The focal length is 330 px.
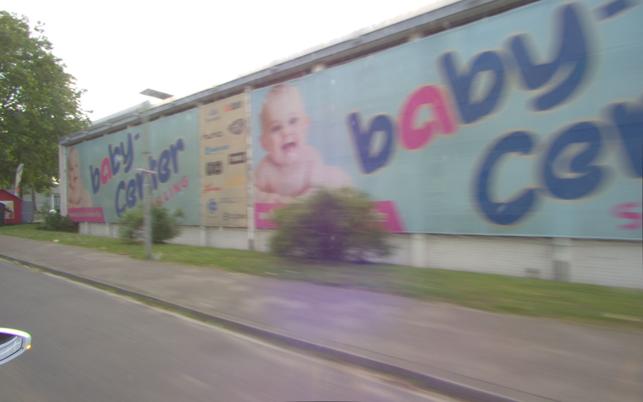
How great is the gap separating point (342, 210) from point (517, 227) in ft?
16.4

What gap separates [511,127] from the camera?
29.4ft

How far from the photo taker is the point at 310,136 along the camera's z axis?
42.6 feet

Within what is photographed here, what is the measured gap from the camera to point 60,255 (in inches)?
412

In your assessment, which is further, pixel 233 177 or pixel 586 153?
pixel 233 177

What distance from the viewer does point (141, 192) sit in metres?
20.6

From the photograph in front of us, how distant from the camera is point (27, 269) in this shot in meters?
8.77

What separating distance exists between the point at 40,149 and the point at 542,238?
4148 cm

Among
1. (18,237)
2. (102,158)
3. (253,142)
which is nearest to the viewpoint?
(253,142)

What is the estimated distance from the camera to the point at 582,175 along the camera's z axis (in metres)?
8.11

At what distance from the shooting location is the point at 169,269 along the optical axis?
7767 mm

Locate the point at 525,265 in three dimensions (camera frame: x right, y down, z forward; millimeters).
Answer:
(5634, 1566, 9110)

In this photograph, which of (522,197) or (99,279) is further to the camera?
(522,197)

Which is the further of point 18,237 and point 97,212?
point 97,212

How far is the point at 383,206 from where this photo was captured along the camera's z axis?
36.7 ft

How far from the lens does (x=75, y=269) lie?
8.19 meters

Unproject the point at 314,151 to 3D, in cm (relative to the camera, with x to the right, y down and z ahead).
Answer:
(-29, -210, 1288)

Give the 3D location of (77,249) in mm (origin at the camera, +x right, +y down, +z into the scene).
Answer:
(-8729, 1448, 11725)

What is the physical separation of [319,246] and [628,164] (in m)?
7.45

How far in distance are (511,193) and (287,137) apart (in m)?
8.43

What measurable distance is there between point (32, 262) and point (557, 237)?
47.2 feet

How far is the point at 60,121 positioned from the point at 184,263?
111 feet

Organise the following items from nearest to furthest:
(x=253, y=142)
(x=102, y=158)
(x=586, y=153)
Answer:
1. (x=586, y=153)
2. (x=253, y=142)
3. (x=102, y=158)
